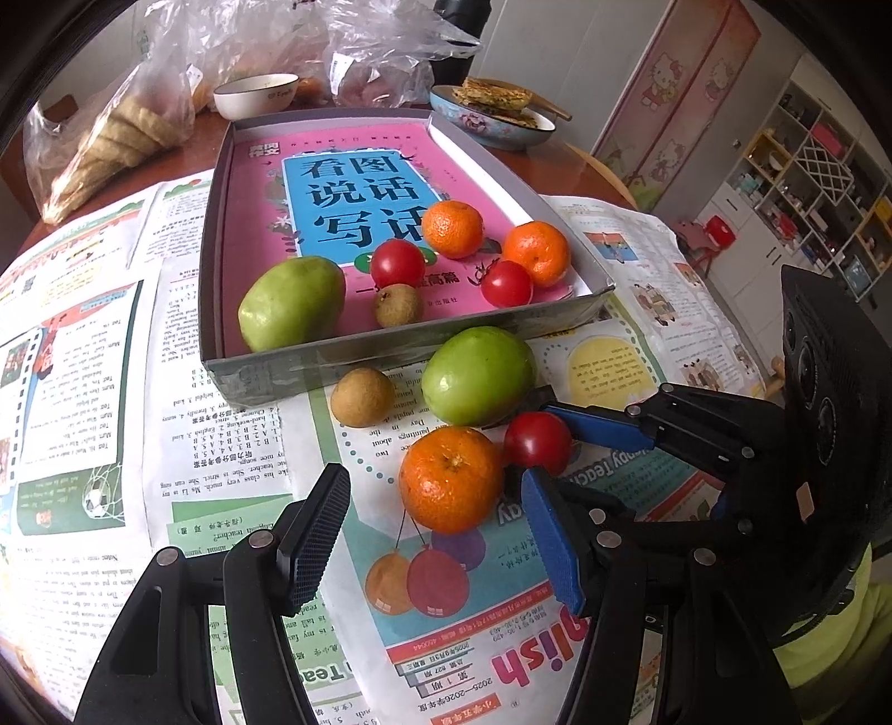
narrower than 6 centimeters, the brown fruit @ (363,396)?

yes

What's the range from the camera to the green fruit @ (295,305), in cm?

about 12.0 centimeters

So how far away from us is the brown fruit @ (363,396) in this picture, in cm?

about 13.5 centimeters

Checking: how far is the tomato @ (537,439) from my camera right now, in cm?

about 13.9 centimeters

